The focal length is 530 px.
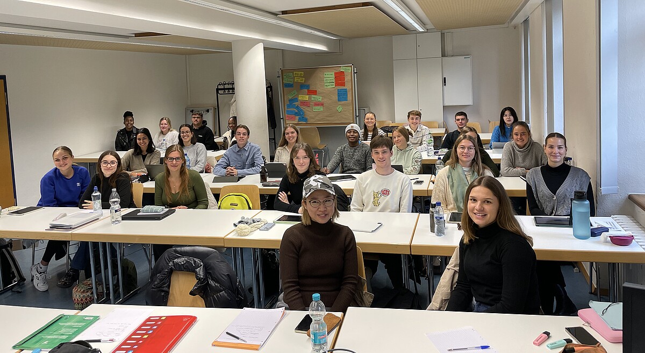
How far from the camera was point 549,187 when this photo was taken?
4.39m

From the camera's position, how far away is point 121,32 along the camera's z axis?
7.65 meters

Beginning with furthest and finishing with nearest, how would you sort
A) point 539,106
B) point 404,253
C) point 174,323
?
point 539,106, point 404,253, point 174,323

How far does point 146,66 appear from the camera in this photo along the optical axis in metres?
11.7

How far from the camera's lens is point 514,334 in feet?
7.16

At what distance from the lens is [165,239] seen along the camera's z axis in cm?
401

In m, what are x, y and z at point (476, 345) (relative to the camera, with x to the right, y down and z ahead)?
(0.61, 0.67, 2.11)

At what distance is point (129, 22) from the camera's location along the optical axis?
556cm

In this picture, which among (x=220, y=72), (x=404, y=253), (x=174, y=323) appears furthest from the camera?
(x=220, y=72)

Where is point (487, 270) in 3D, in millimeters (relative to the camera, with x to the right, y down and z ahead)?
(838, 476, 2678)

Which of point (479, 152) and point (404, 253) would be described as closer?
point (404, 253)

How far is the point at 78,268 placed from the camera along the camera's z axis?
4.94m

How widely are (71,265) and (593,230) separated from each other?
441cm

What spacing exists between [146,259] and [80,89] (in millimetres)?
5421

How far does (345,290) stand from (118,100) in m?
9.27

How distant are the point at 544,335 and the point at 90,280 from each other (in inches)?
148

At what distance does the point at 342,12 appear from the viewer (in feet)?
24.6

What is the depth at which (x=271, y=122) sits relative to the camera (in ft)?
40.9

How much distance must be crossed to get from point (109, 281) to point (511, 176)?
4.25 m

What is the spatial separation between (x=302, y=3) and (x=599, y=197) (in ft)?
13.9

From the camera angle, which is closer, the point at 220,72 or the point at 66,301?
the point at 66,301

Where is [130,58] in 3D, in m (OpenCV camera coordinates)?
(-4.06, -2.49, 11.16)

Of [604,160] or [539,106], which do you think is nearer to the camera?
[604,160]
